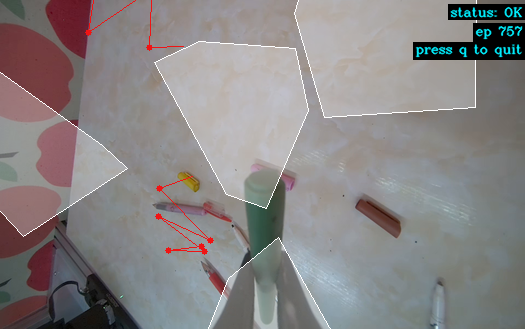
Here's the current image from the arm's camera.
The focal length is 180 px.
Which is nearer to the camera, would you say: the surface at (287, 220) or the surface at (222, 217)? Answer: surface at (287, 220)
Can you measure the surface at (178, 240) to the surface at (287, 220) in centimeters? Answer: 20.7
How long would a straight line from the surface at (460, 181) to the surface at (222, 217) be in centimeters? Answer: 26.4
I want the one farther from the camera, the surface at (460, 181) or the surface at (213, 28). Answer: surface at (213, 28)
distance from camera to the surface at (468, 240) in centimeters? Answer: 15.9
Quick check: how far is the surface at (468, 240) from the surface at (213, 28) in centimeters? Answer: 36.8
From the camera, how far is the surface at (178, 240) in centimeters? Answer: 31.5
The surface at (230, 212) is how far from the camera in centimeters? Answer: 26.6
